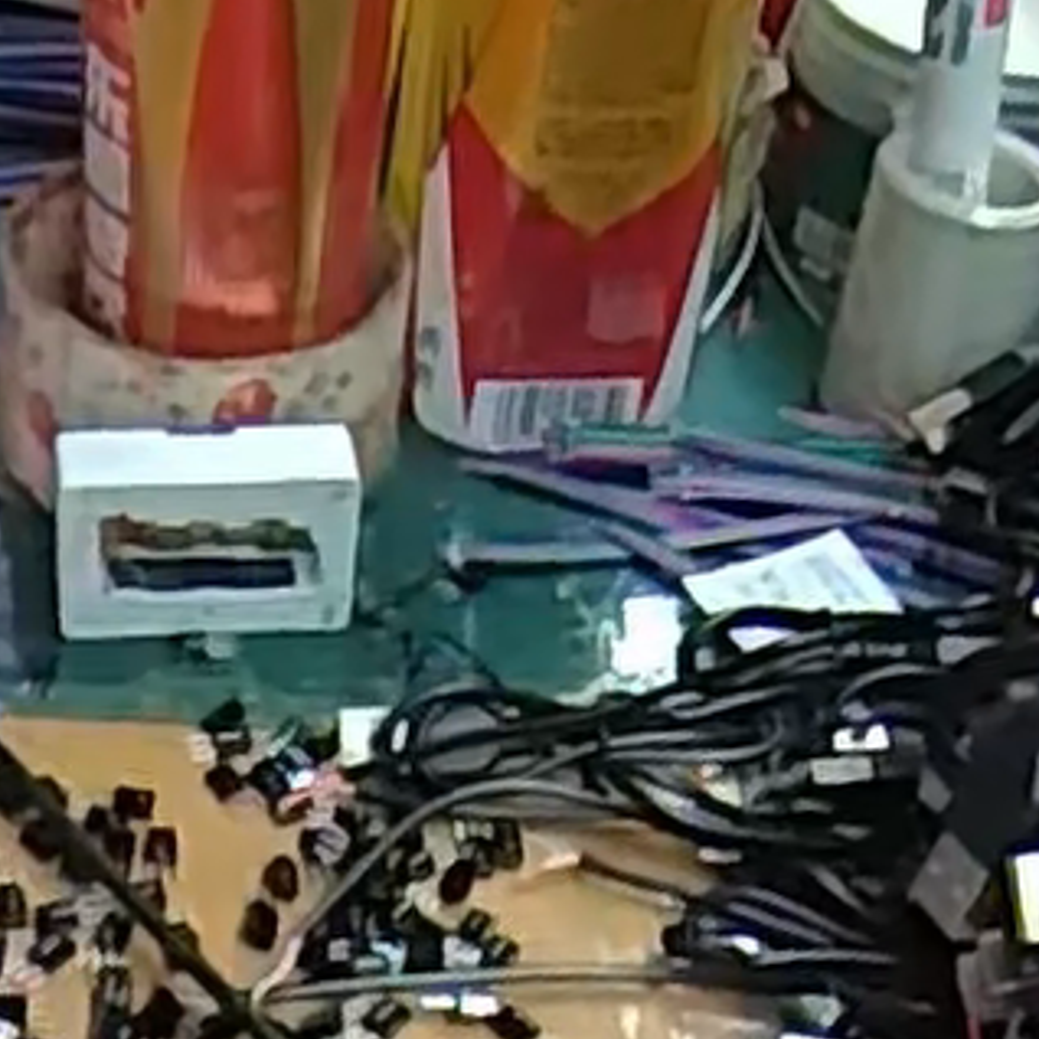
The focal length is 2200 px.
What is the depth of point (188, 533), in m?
0.41
